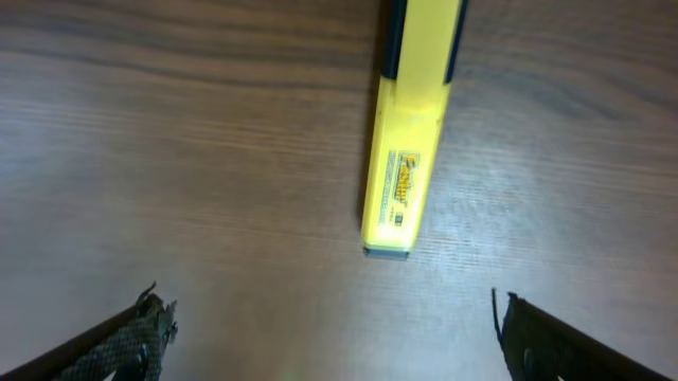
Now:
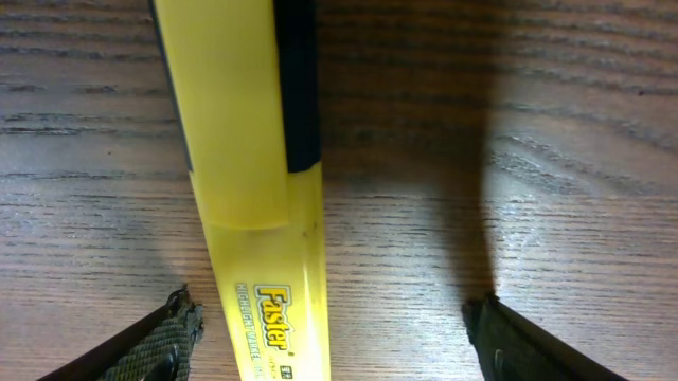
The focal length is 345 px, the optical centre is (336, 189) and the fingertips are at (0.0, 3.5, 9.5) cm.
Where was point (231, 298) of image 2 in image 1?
[383, 162]
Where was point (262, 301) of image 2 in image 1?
[401, 165]
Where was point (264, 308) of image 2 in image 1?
[400, 170]
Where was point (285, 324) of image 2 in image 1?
[409, 183]
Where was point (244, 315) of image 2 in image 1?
[387, 175]
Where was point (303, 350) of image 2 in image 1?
[413, 203]
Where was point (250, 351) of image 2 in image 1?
[382, 203]
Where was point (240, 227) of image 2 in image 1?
[407, 112]
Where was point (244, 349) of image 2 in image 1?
[378, 201]
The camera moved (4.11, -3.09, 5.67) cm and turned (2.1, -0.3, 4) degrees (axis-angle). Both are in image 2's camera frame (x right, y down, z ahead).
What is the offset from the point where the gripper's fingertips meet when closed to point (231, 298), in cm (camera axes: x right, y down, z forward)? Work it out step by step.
Same point in image 1: (383, 162)
Lens distortion: small
With the camera's turn undone = (383, 162) rotated by (-2.1, 0.3, -4) degrees = (383, 171)
Shift in x = 383 - 231 = 152 px
Pixels from centre = 383 - 336 = 47 px
Depth = (focal length * move right - pixels from centre * move ahead) / shift = (345 * 4.11 - 47 * 5.67) / 152 = (1417.95 - 266.49) / 152 = 1151.46 / 152 = 7.6 cm
Right of the camera = (x - centre x) * depth / focal length = (231 - 336) * 7.6 / 345 = -2.3 cm
Down from the camera = (y - centre y) * depth / focal length = (298 - 189) * 7.6 / 345 = 2.4 cm
From the fingertips = (right, down, depth) - fingertips = (-2.3, 2.4, 7.6) - (0.0, 3.5, 9.5) = (-2.3, -1.1, -1.9) cm
If I closed now, would that point be between the fingertips? maybe
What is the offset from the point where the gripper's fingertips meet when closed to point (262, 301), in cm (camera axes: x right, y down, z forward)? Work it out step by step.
Same point in image 1: (401, 165)
Lens distortion: small
With the camera's turn undone = (401, 165) rotated by (-2.1, 0.3, -4) degrees = (401, 173)
Shift in x = 401 - 262 = 139 px
Pixels from centre = 401 - 336 = 65 px
Depth = (focal length * move right - pixels from centre * move ahead) / shift = (345 * 4.11 - 65 * 5.67) / 139 = (1417.95 - 368.55) / 139 = 1049.4 / 139 = 7.5 cm
Right of the camera = (x - centre x) * depth / focal length = (262 - 336) * 7.5 / 345 = -1.6 cm
Down from the camera = (y - centre y) * depth / focal length = (301 - 189) * 7.5 / 345 = 2.4 cm
From the fingertips = (right, down, depth) - fingertips = (-1.6, 2.4, 7.5) - (0.0, 3.5, 9.5) = (-1.6, -1.1, -2.0) cm
If I closed now, would that point be between the fingertips? maybe
